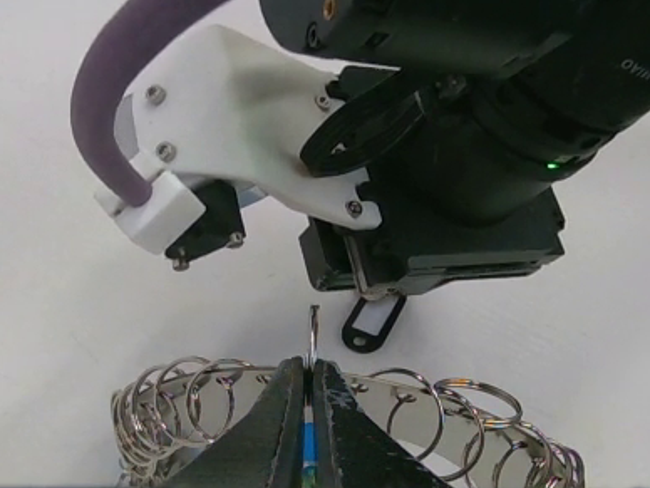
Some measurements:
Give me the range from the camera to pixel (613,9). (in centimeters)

Estimated at 15.5 cm.

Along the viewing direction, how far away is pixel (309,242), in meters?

That's 0.223 m.

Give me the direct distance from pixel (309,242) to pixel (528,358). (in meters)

roughly 0.156 m

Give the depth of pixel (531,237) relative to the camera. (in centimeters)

Looks like 23.8 cm.

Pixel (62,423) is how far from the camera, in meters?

Approximately 0.281 m.

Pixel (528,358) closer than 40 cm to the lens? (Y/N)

Y.

